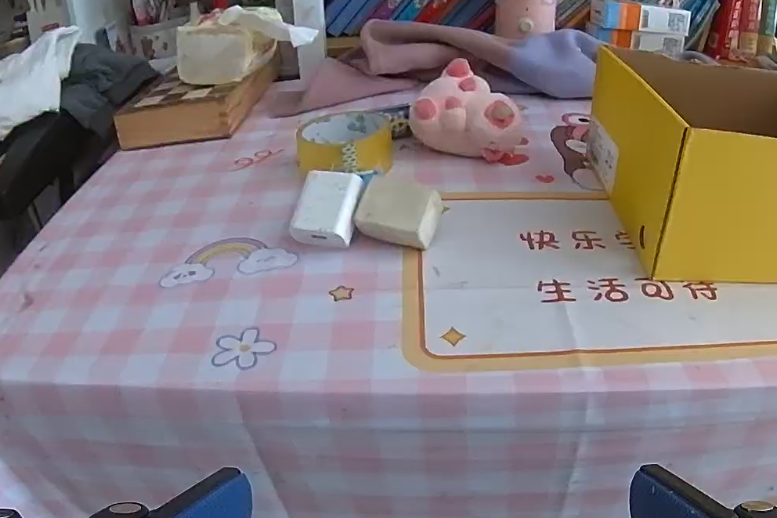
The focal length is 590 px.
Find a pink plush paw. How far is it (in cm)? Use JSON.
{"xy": [464, 113], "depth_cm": 50.8}
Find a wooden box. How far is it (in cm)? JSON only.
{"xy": [190, 106], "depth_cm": 57.1}
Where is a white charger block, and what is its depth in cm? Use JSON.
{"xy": [326, 208], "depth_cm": 40.8}
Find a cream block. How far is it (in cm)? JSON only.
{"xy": [400, 212], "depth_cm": 40.7}
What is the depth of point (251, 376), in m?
0.33
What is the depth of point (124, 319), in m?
0.36
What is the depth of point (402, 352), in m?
0.34
